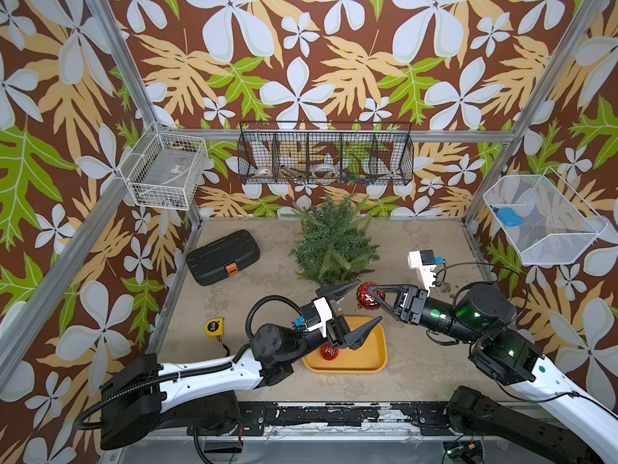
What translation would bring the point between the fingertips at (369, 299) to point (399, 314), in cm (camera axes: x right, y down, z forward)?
4.5, 1.8, -4.5
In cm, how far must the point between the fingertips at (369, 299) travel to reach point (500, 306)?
21.0
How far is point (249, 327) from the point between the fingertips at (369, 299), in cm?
22.7
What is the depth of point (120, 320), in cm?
78.8
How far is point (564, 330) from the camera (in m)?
0.766
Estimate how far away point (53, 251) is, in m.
0.579
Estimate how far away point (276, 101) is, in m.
0.884
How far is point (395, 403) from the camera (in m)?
0.785
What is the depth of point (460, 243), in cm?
117.8
